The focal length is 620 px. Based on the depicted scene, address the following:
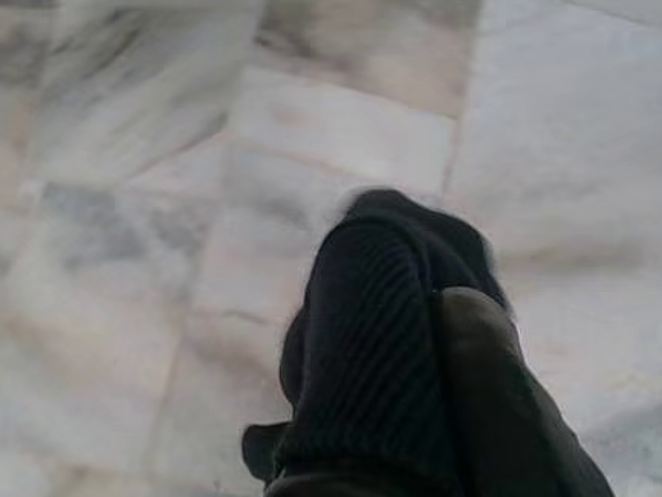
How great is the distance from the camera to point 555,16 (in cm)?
86.6

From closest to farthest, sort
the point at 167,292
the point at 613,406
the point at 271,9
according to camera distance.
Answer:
the point at 613,406 → the point at 167,292 → the point at 271,9

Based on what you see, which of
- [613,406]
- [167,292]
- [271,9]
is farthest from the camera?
[271,9]

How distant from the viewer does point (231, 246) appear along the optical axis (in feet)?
2.623

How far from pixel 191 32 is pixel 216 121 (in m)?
0.170

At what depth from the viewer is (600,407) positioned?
66.4 centimetres

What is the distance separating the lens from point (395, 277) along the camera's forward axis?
0.075 meters

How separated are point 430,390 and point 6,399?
2.806 ft

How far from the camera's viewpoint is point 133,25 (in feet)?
3.170

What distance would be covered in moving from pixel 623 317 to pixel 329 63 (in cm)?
50.9

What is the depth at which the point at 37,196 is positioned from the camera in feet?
2.867

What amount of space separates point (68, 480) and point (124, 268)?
0.901 feet

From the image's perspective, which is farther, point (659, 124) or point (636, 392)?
point (659, 124)

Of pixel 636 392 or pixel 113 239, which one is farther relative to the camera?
pixel 113 239

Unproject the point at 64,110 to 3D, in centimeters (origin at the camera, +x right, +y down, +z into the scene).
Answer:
(-40.3, -20.8, 92.3)

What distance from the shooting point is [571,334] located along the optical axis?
2.287 ft

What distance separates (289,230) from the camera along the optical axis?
0.796 metres

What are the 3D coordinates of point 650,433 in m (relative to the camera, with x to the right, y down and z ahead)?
(0.337, 0.196, 0.648)

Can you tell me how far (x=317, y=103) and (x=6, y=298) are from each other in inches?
19.94

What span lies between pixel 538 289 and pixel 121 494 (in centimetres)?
54.5

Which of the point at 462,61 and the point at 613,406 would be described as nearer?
the point at 613,406

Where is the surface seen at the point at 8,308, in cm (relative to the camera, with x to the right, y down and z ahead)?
(-44.2, 8.2, 82.1)

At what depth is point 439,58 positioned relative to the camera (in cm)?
86.1
